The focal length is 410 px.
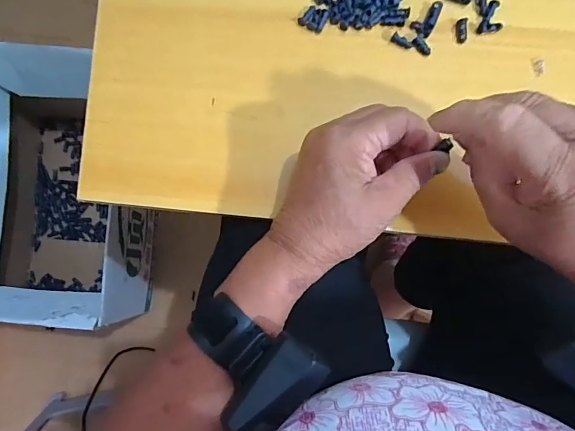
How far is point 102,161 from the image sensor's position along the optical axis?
319 millimetres

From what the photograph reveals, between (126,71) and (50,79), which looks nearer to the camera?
(126,71)

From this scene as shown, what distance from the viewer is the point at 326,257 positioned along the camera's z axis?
0.890 ft

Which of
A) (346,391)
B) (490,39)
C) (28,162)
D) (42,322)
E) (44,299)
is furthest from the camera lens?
(28,162)

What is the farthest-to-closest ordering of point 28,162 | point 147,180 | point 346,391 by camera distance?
point 28,162
point 147,180
point 346,391

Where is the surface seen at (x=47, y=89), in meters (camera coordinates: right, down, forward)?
(-0.402, -0.208, 0.653)

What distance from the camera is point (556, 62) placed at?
0.355 m

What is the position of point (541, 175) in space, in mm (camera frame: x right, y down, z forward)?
(120, -17, 223)

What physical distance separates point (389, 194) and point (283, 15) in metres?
0.178

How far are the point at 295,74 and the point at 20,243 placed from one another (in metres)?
0.698

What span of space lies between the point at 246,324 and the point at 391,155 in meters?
0.157

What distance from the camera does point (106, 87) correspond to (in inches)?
12.85

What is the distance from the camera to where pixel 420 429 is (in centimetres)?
25.5

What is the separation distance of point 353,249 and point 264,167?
0.104 metres

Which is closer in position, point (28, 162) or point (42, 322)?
point (42, 322)

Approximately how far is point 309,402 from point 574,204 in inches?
7.68

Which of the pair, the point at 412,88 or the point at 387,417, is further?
the point at 412,88

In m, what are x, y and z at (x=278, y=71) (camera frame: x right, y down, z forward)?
(-0.011, -0.112, 0.344)

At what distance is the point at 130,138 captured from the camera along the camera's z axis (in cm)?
32.3

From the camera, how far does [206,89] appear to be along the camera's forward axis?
337mm

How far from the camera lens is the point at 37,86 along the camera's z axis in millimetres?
643

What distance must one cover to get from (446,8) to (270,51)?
0.443 ft

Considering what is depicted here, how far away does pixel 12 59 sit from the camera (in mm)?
589
